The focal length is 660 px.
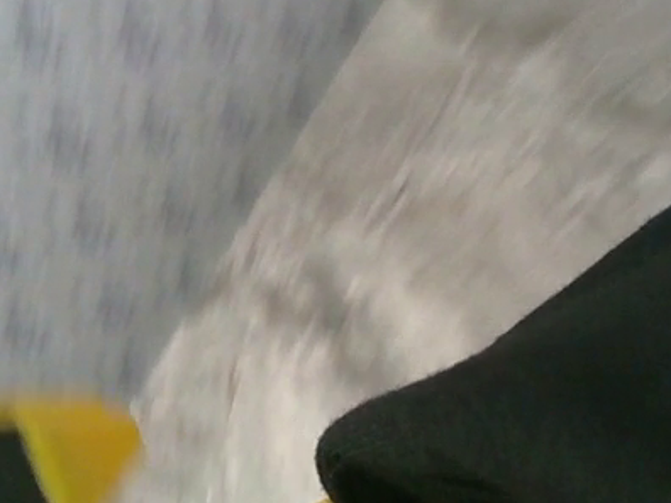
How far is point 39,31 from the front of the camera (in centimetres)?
57.2

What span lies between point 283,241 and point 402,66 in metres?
0.20

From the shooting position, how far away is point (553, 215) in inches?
17.65

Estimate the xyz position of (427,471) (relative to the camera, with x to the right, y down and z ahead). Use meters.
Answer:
(0.010, 0.024, 0.072)

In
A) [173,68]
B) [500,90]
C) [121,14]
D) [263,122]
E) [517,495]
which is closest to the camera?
[517,495]

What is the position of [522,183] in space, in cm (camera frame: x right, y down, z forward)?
(13.7, -4.9, 47.7)

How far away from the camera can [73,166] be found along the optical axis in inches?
24.35

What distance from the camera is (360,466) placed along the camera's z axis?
0.237 feet

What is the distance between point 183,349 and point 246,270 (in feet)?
0.32

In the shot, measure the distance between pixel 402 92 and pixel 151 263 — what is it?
30.7 centimetres

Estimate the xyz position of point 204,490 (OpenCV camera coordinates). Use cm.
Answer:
(-10.6, 19.3, 53.2)

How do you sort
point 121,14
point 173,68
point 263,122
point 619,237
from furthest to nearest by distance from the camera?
point 263,122 → point 173,68 → point 121,14 → point 619,237

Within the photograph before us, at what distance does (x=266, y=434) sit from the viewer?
1.702 feet

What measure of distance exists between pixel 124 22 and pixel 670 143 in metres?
0.47

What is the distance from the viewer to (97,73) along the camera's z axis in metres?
0.61

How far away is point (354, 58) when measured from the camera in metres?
0.68

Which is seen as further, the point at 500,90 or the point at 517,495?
the point at 500,90

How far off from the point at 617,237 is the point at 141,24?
458 millimetres

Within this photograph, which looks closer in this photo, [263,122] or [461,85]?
[461,85]

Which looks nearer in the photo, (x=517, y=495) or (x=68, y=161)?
(x=517, y=495)

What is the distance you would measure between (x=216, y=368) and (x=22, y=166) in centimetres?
24.2

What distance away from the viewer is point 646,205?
409 millimetres

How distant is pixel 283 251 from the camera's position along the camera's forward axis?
609 millimetres
